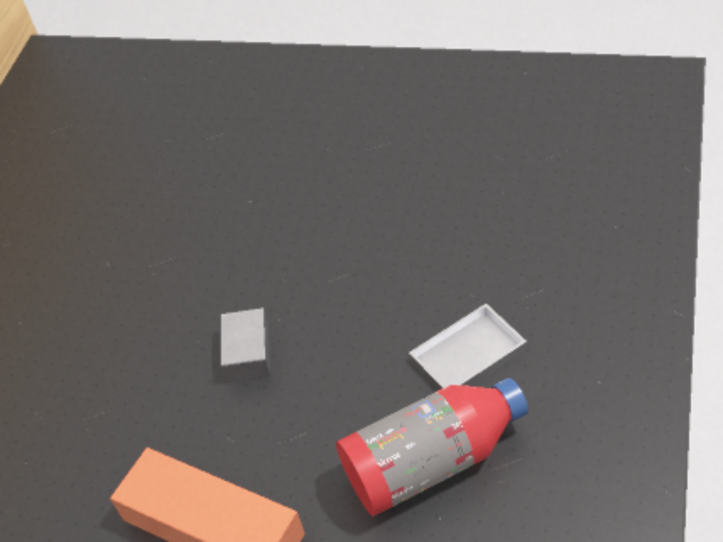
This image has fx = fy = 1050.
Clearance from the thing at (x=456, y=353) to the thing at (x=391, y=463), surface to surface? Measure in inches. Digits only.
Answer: 0.7
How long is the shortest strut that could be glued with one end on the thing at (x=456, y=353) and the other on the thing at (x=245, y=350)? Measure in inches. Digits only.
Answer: 4.5
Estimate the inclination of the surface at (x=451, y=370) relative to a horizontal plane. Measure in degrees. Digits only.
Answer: 0
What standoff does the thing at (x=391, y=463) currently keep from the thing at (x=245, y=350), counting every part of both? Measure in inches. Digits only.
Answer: 4.3
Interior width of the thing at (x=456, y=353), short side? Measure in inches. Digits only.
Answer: 1.8
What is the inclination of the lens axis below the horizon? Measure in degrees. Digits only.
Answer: 48
